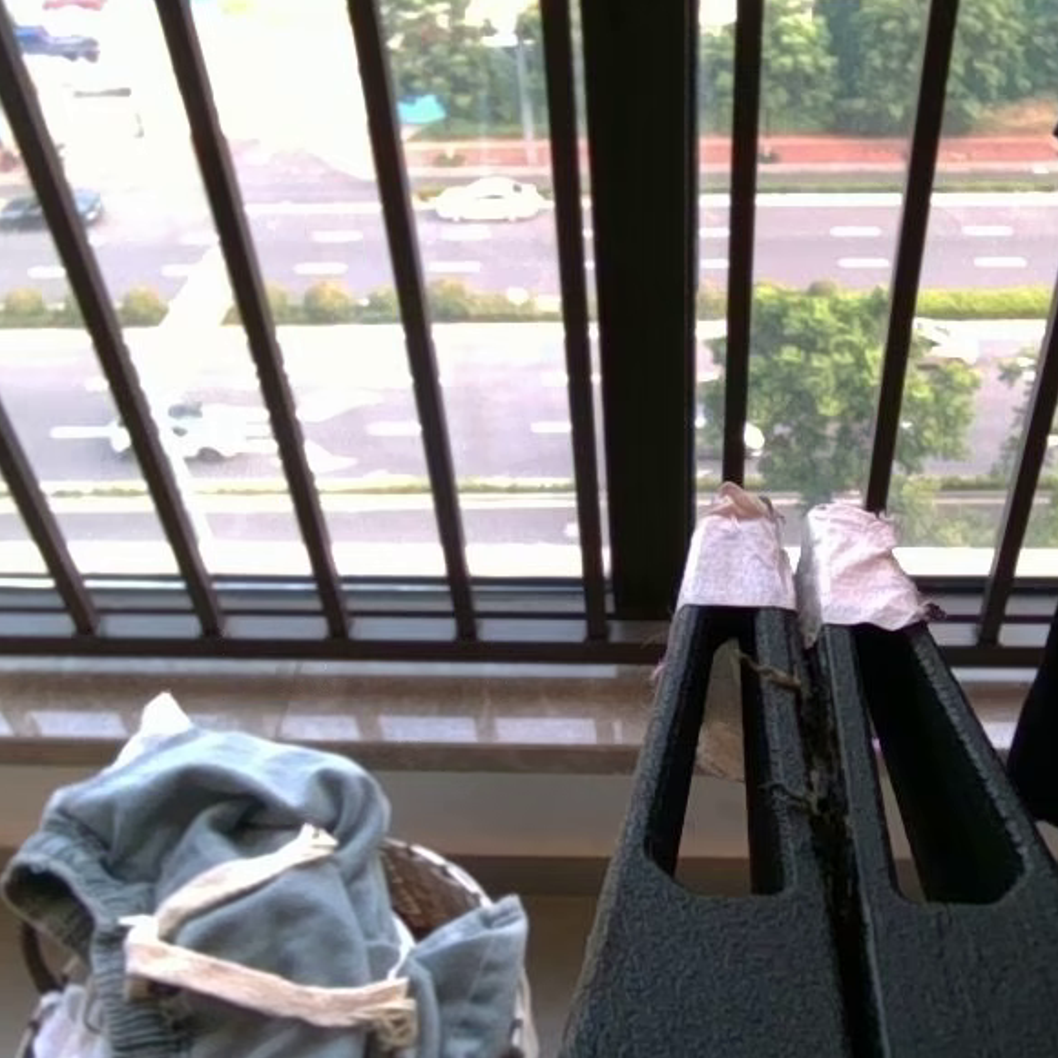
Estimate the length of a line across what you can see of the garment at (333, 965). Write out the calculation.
Actual size ≈ 29.1 cm
Edges: (89, 964), (520, 967)
Size in pixels = √((520 − 89)² + (967 − 964)²) = 431 px
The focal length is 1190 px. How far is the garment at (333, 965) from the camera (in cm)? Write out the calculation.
Distance from the camera = focal length × actual size ÷ size in pixels = 1190 × 29.1 ÷ 431 = 80.3 cm
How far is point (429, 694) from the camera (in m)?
1.203
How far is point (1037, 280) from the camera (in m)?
0.924
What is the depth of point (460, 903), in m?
0.938
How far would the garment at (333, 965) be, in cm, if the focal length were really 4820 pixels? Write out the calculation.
Distance from the camera = focal length × actual size ÷ size in pixels = 4820 × 29.1 ÷ 431 = 325.4 cm
